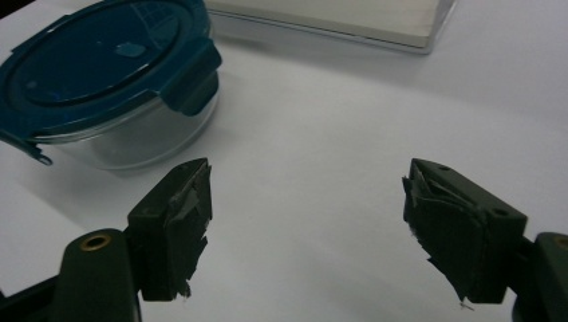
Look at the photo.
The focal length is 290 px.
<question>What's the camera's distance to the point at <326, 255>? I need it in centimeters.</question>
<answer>16.1 centimeters.</answer>
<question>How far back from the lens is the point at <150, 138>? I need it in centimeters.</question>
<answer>19.9 centimeters.</answer>
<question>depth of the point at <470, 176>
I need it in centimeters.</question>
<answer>17.4 centimeters.</answer>
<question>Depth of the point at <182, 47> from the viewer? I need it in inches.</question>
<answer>6.8 inches.</answer>
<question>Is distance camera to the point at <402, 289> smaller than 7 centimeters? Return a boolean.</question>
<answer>False</answer>
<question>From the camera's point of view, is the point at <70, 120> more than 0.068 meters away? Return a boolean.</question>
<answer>True</answer>
